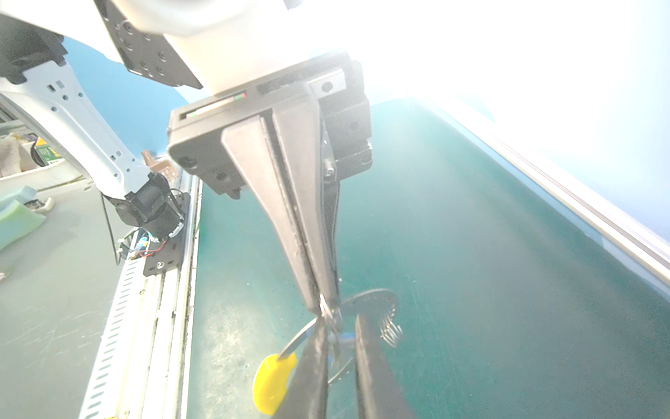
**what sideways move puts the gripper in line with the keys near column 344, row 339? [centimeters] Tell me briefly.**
About 0.4 centimetres to the right.

